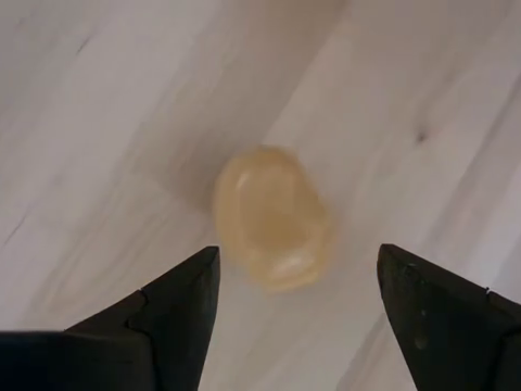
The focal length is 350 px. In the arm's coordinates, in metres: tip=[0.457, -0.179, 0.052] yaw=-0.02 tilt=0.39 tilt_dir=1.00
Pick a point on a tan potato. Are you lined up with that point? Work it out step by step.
Tan potato: pixel (279, 264)
Spot straight below the gripper: (263, 242)
Gap right in the image ≈ 0.006 m
Gap up in the image ≈ -0.009 m
Image right, in the arm's axes = (cos(yaw), sin(yaw)) = (cos(-0.02), sin(-0.02)) = (1.000, -0.020)
Image up, in the arm's axes = (-sin(yaw), cos(yaw)) = (0.020, 1.000)
Move = gap right × image right + gap up × image up = 0.006 × (1.000, -0.020) + (-0.009) × (0.020, 1.000) = (0.006, -0.009) m
New position = tip + move = (0.457, -0.179) + (0.006, -0.009) = (0.463, -0.188) m
Length of the move = √(0.006² + (-0.009)²) = 0.011 m
Lined up (within 0.02 m)? 0.011 < 0.02, so yes
